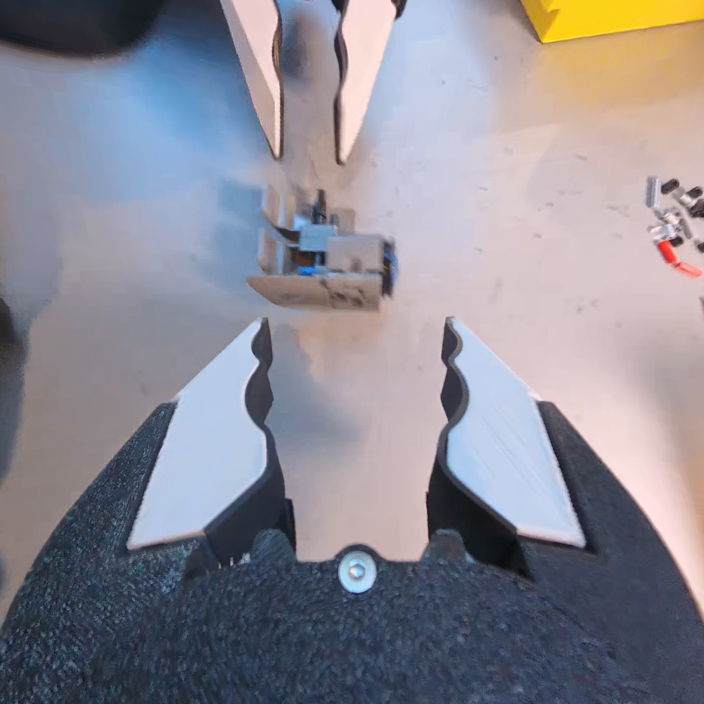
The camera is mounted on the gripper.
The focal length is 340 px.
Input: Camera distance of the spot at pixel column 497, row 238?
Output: It's 21.5 centimeters away.
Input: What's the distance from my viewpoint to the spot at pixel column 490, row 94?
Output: Roughly 23.9 centimeters.
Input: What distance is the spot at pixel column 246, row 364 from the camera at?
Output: Close to 10.4 centimeters.
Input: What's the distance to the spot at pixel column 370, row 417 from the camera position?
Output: Around 18.3 centimeters.
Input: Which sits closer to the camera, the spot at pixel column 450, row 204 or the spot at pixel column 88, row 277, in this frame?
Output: The nearer one is the spot at pixel column 88, row 277.
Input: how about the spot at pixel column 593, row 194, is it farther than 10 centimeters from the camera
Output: Yes
